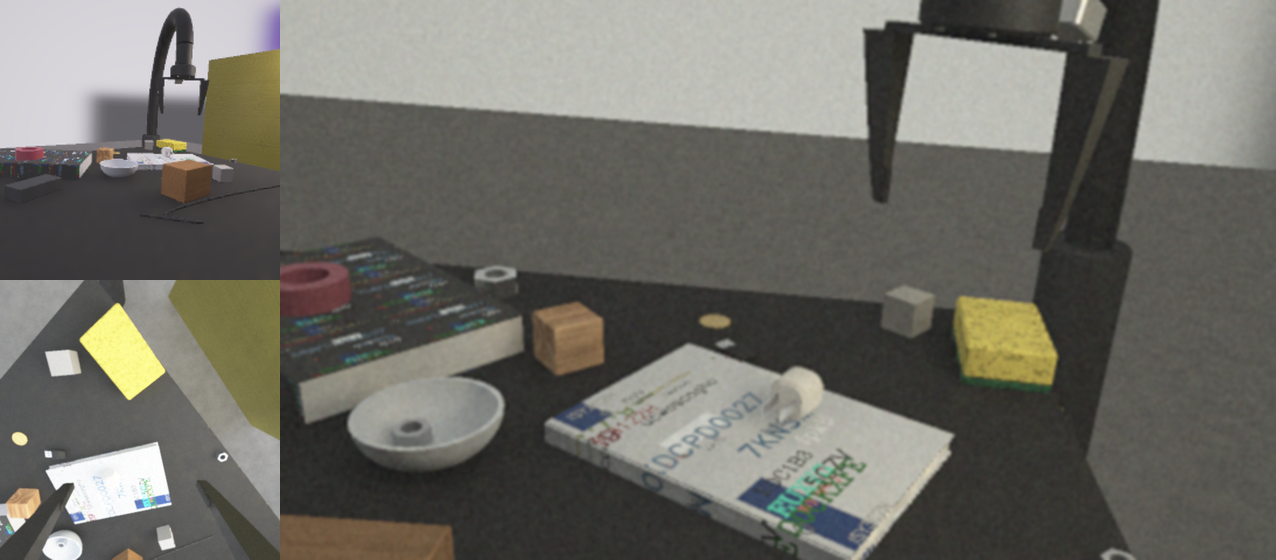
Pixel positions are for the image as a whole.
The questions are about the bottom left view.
From the wrist cam's point of view, where is the block at 63,362 relative to the gripper's aim, horizontally and vertically in meters? Format: JSON Count right and down as positive. -> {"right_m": -0.091, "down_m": -0.106}
What's the forward offset of the book at 133,485 from the fingertips along the tool axis in meters? Format: JSON -> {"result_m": 0.123}
find the forward offset of the block at 63,362 from the fingertips along the approach axis
Measure in meters. Format: JSON -> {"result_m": 0.099}
Am I to the right of the USB stick at 56,453, meaning I should slide left? Format: JSON -> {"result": true}
